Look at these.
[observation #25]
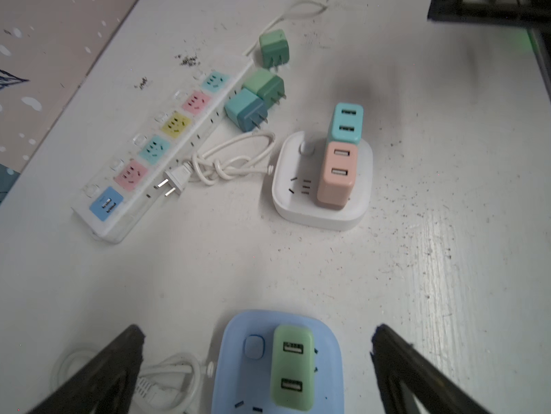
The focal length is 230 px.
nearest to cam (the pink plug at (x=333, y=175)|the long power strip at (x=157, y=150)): The pink plug
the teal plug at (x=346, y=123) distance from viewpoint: 0.21 meters
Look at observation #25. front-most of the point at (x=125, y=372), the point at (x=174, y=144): The point at (x=125, y=372)
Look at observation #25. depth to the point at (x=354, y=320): 0.22 meters
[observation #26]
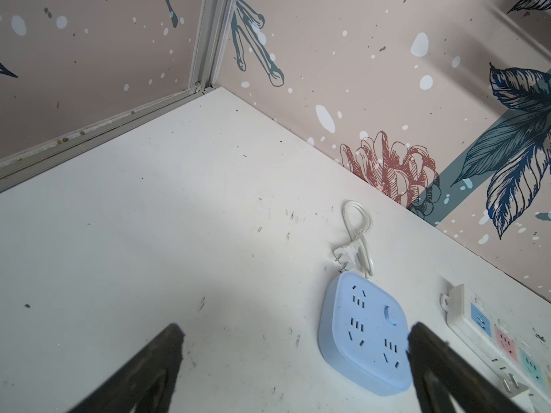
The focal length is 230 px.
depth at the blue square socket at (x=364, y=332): 0.23 meters
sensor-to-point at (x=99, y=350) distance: 0.18 meters
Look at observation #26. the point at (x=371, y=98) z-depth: 0.45 meters
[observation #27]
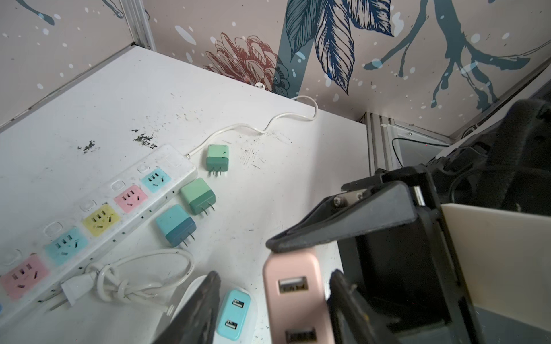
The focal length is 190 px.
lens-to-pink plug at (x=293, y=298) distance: 0.08 meters
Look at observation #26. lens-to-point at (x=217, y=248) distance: 0.26 meters
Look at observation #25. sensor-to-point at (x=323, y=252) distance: 0.25 meters
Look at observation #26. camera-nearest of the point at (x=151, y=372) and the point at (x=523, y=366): The point at (x=151, y=372)
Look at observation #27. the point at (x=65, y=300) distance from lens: 0.24 meters
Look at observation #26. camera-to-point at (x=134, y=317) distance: 0.19 meters
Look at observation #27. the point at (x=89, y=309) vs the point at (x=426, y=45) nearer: The point at (x=89, y=309)
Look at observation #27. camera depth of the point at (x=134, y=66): 0.51 meters
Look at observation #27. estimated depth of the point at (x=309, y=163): 0.44 meters
